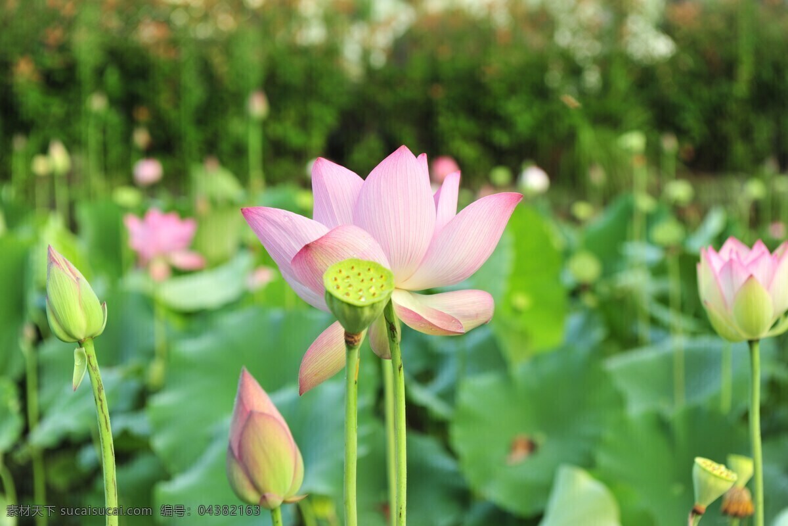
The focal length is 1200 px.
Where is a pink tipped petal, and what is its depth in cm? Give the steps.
Position in the image: (398, 210)
Edge pixels: (394, 152), (403, 278)
Span in the image = √((403 - 394)² + (278 - 152)²) = 126 px
True span ≈ 10.1 cm
Distance = focal length · true span / span in the image = 1200 · 10.1 / 126 = 96.2 cm
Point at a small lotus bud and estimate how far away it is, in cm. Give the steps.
Position in the image: (261, 450)
Edge pixels: (244, 367), (274, 506)
Span in the image = √((274 - 244)² + (506 - 367)²) = 142 px
True span ≈ 11.2 cm
Distance = focal length · true span / span in the image = 1200 · 11.2 / 142 = 94.6 cm
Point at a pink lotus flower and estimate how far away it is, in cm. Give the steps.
Position in the image: (391, 243)
Edge pixels: (272, 257), (500, 238)
Span in the image = √((500 - 272)² + (257 - 238)²) = 229 px
True span ≈ 18.1 cm
Distance = focal length · true span / span in the image = 1200 · 18.1 / 229 = 94.8 cm
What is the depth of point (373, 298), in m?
0.84
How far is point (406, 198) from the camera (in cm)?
95.1
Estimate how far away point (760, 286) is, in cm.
112.5
